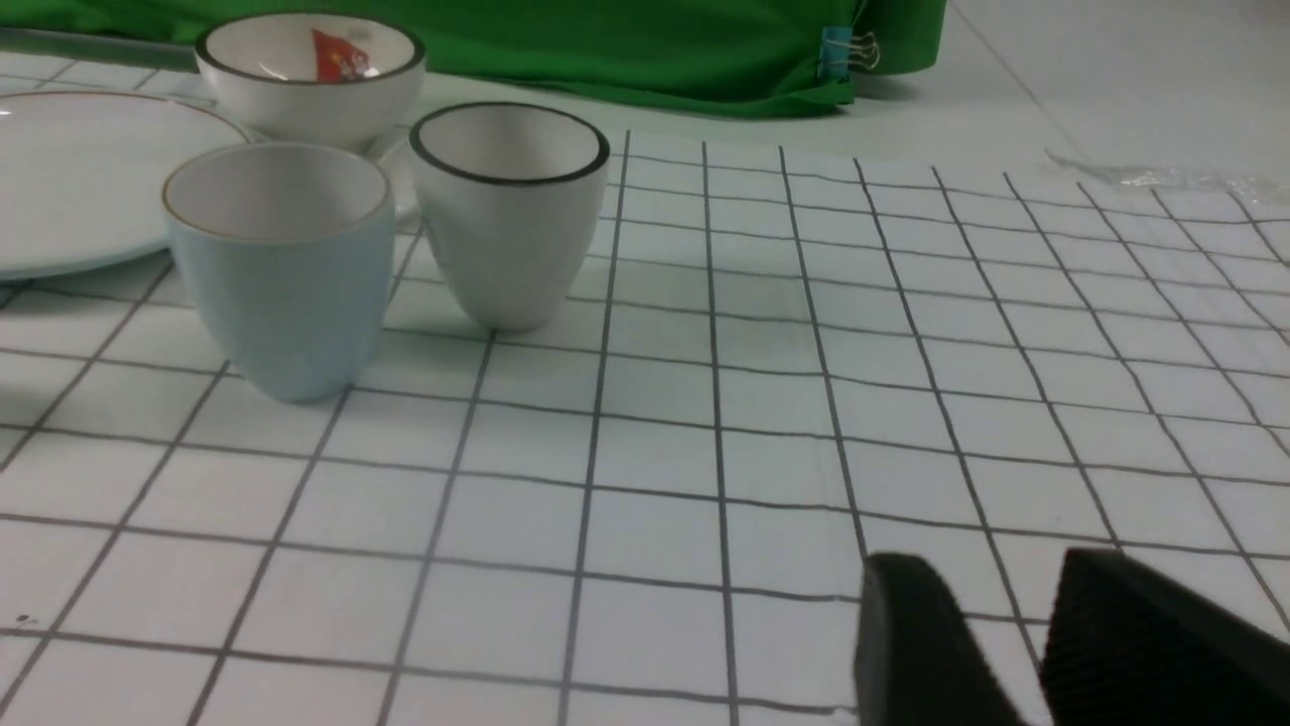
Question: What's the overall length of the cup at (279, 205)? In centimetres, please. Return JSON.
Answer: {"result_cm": 9.7}

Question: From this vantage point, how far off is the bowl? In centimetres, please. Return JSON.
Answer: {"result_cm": 44.8}

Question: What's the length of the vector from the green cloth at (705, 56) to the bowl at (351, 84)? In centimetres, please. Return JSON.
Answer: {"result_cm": 25.6}

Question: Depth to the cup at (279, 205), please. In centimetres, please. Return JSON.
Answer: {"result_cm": 35.3}

